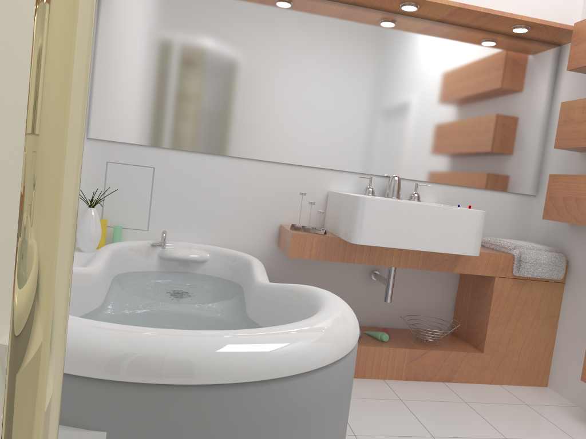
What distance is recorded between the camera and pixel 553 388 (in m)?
2.74

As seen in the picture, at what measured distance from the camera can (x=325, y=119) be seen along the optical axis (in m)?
2.76

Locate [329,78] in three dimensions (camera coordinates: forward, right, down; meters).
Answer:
(2.74, 0.20, -0.76)

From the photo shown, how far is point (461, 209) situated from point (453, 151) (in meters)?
0.65

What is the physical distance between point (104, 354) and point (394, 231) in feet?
5.43

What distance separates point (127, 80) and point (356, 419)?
1939 mm

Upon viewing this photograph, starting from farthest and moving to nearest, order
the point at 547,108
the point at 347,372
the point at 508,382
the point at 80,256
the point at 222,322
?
the point at 547,108 > the point at 508,382 > the point at 80,256 > the point at 222,322 > the point at 347,372

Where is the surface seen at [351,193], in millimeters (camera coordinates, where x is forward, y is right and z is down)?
(2773, 321, -142)

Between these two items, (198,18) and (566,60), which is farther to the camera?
(566,60)

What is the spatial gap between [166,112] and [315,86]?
801 millimetres

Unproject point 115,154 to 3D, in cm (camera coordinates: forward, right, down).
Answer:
(259, -90, -33)

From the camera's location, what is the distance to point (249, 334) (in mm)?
1004

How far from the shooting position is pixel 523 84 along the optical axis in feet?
9.70

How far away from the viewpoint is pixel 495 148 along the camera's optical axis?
2966 millimetres

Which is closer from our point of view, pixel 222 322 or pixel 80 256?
pixel 222 322

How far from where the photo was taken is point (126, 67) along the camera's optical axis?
2.55m

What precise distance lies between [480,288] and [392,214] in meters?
0.84

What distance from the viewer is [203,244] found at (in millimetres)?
2628

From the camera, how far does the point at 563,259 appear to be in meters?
2.69

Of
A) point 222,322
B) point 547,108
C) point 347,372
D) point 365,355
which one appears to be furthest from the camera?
point 547,108

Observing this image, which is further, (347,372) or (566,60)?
(566,60)

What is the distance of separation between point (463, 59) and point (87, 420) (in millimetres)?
2697

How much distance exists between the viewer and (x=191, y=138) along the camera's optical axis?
264 centimetres
